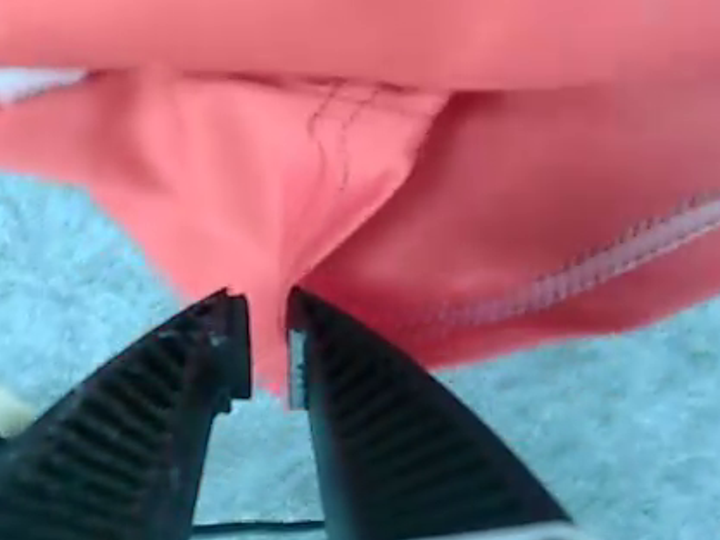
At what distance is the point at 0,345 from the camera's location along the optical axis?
0.759 ft

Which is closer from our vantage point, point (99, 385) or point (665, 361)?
point (99, 385)

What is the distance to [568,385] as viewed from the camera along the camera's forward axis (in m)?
0.211

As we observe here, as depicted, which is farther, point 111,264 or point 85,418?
point 111,264

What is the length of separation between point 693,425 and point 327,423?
0.142 metres

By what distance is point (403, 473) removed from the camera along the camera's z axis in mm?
95

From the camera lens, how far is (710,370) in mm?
200

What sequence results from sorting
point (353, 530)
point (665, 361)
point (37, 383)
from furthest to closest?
point (37, 383), point (665, 361), point (353, 530)

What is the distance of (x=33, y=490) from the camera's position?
88 millimetres

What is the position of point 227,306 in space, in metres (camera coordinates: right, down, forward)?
(-0.022, 0.006, 0.130)

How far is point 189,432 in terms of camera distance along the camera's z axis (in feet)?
0.346

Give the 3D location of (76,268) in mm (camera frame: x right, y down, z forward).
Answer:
(-76, 0, 205)

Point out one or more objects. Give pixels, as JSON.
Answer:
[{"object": "white label", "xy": [31, 81]}]

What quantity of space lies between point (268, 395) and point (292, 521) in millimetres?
66

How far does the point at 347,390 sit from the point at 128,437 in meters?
0.030

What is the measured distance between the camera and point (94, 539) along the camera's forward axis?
8.3cm

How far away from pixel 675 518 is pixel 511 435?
0.057m

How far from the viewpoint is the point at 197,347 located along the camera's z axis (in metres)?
0.117
